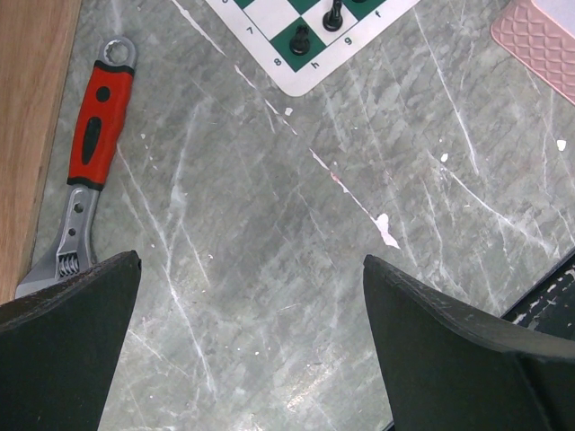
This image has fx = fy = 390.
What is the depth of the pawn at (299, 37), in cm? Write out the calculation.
True span ≈ 2.7 cm
Edge pixels: (299, 25), (299, 55)
Span in pixels = 55 − 25 = 30 px
Depth = focal length × true span / span in pixels = 390 × 2.7 / 30 = 35.1 cm
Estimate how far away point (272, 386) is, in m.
0.324
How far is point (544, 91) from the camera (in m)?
0.345
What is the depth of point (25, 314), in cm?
8.6
